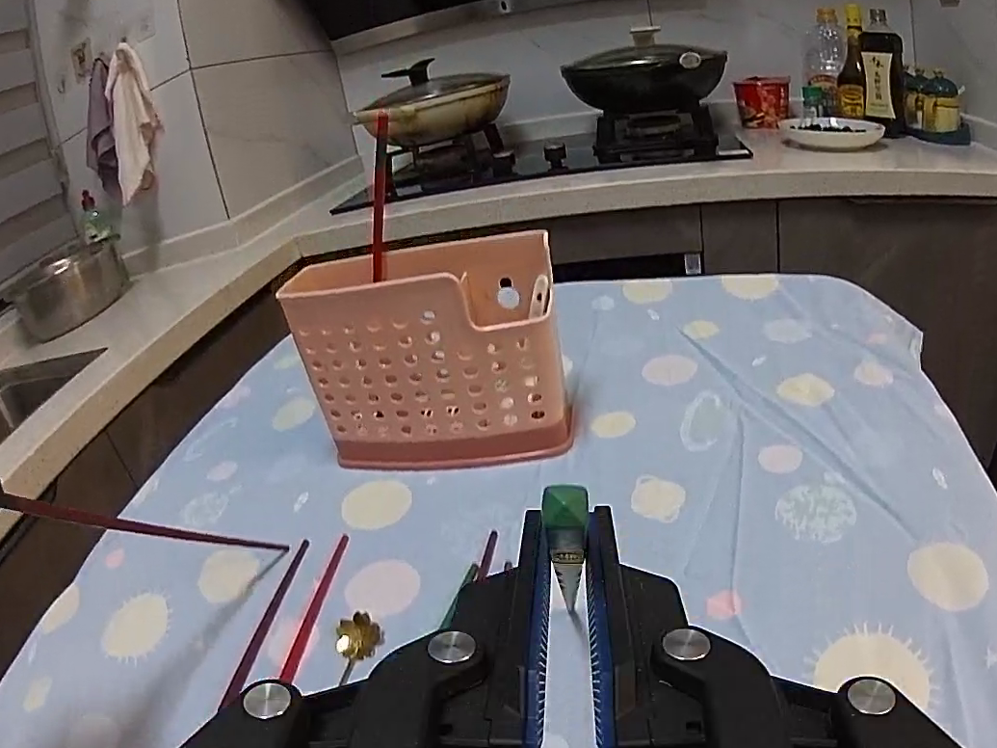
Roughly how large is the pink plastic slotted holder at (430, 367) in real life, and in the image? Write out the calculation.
Physical size ≈ 16.1 cm
Opposite edges: (410, 248), (440, 468)
Size in the image = √((440 - 410)² + (468 - 248)²) = 222 px
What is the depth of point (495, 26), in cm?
124.0
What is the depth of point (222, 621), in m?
0.314
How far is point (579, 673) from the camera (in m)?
0.271
